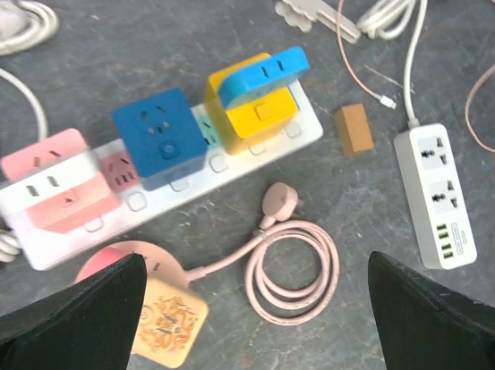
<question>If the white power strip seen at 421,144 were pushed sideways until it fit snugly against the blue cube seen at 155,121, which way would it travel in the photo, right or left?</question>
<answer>Left</answer>
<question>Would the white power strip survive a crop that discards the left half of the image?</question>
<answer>Yes</answer>
